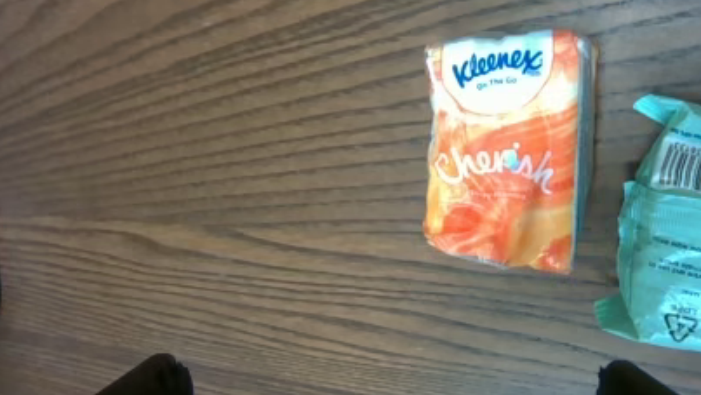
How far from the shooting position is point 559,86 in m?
0.162

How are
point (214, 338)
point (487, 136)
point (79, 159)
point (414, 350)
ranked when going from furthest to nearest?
point (79, 159)
point (214, 338)
point (414, 350)
point (487, 136)

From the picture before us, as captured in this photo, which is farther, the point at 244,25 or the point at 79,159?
the point at 79,159

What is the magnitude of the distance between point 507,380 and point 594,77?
12.0cm

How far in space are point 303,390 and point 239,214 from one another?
3.45 inches

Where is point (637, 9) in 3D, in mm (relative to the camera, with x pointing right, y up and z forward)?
(93, 61, 173)

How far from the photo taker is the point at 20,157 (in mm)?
343

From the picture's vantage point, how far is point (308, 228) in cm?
25.2

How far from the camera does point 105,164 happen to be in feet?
1.013

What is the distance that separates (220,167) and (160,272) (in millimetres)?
72

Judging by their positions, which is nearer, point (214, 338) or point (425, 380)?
point (425, 380)

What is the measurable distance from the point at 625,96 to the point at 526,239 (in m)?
0.059

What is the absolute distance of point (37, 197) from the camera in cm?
34.1

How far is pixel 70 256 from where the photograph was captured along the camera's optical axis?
13.27 inches

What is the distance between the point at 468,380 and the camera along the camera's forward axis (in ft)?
0.744

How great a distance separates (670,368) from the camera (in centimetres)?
18.7

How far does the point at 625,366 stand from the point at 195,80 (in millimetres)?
232

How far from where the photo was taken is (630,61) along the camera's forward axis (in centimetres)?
17.7

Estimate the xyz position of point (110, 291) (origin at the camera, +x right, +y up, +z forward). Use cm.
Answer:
(-13.1, -5.1, 32.5)

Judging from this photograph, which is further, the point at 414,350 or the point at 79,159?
the point at 79,159

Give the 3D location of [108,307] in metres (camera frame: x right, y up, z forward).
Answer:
(-0.133, -0.060, 0.328)

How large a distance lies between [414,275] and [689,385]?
0.106 meters

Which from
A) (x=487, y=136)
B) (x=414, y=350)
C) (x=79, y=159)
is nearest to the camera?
(x=487, y=136)
